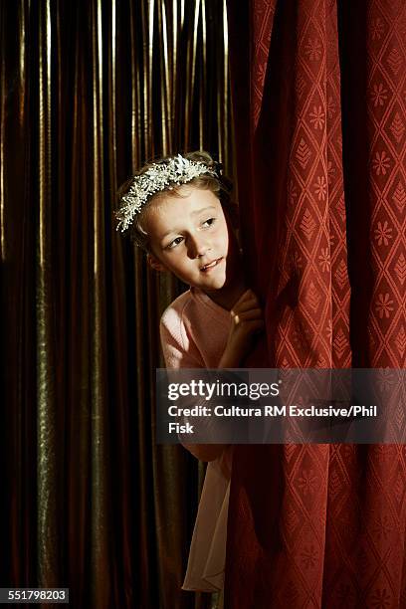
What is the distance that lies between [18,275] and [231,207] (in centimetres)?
111

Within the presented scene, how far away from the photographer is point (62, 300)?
6.02 ft

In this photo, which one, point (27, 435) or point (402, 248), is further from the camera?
point (27, 435)

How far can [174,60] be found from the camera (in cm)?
180

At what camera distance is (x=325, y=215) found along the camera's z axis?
689mm

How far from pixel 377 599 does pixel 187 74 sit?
156 centimetres

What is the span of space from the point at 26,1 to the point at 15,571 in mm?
1749

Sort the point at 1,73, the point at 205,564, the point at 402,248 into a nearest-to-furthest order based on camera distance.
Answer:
1. the point at 402,248
2. the point at 205,564
3. the point at 1,73

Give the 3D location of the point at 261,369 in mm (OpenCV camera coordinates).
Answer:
(76, 85, 775)

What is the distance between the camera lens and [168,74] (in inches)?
71.0

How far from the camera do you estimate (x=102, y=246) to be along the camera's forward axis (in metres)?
1.82

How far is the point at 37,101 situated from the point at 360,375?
1505 mm

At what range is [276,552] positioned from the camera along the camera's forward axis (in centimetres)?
70

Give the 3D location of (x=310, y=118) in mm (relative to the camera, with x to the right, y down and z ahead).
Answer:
(124, -214, 683)

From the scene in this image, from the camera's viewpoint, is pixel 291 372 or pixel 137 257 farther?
pixel 137 257

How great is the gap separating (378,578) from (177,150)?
142cm

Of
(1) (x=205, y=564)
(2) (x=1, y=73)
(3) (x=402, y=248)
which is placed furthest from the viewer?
(2) (x=1, y=73)

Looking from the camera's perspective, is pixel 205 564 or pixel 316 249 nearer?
pixel 316 249

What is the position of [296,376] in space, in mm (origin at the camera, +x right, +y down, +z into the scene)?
(109, 84, 694)

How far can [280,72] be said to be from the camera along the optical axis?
75 cm

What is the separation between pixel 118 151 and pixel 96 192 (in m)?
0.15

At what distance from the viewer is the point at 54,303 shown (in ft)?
6.02

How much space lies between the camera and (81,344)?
5.98 feet
